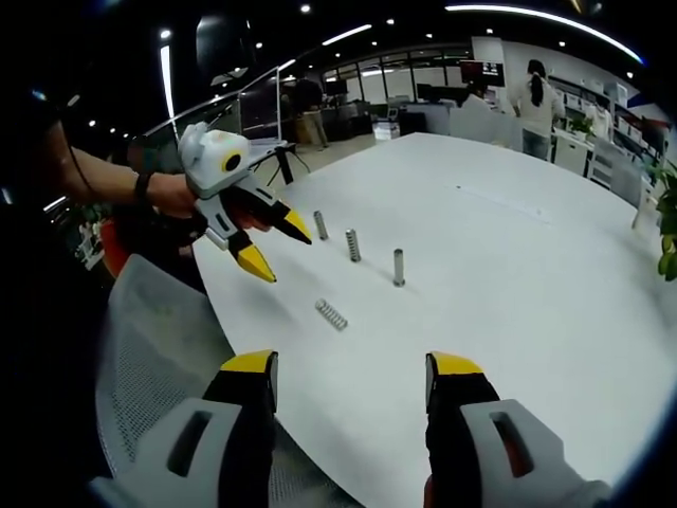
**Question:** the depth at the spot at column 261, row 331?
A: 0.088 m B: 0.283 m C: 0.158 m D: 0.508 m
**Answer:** B: 0.283 m

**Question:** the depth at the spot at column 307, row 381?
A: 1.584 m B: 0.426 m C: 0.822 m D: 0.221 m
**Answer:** D: 0.221 m

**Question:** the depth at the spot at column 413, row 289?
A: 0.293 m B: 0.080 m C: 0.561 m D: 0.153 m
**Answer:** A: 0.293 m

